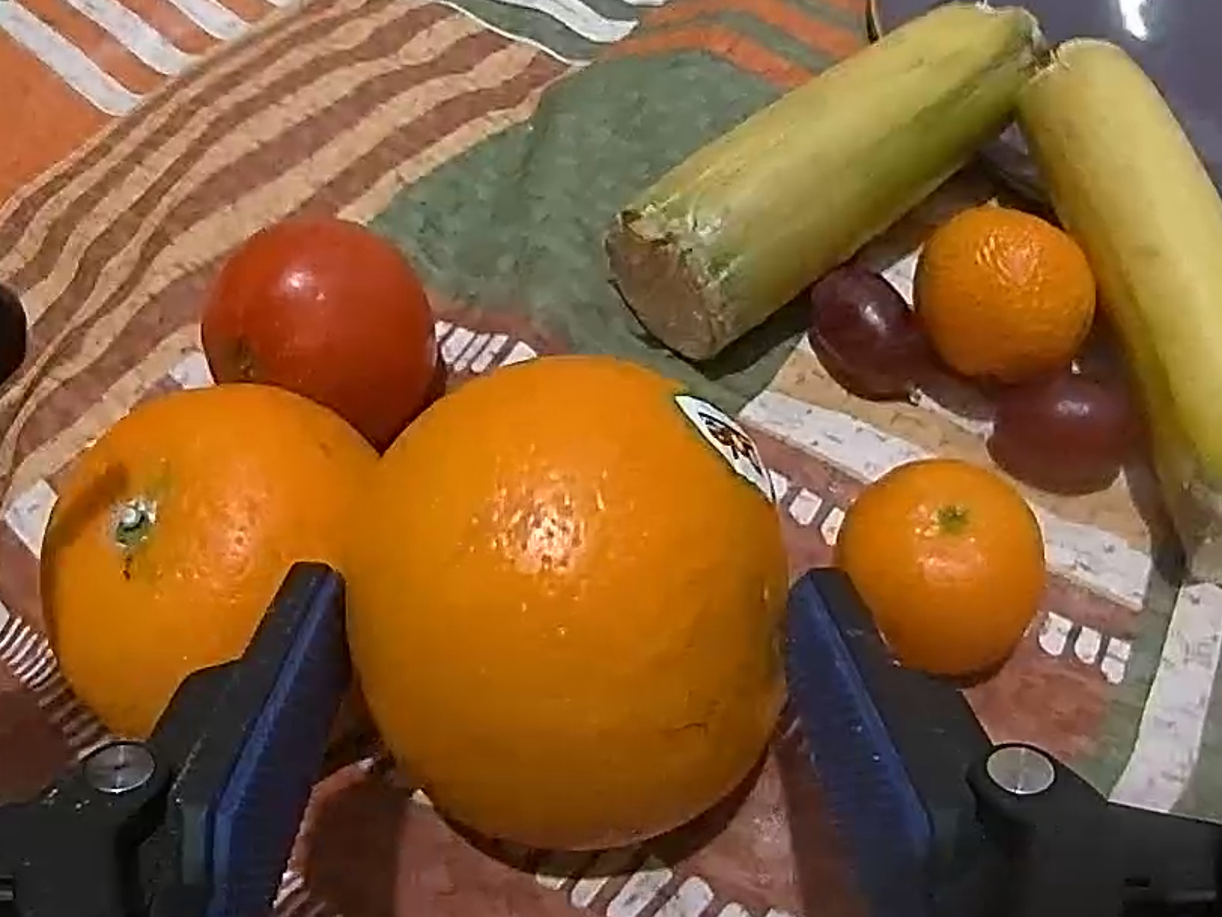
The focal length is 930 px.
Query: Compare the depth of the corn cob at (778,198) and the larger orange at (569,572); which is closer to the camera?
Result: the larger orange
Query: Looking at this photo, what's the depth of the dark red grape at (861,327)? In inches, please.
Result: 7 inches
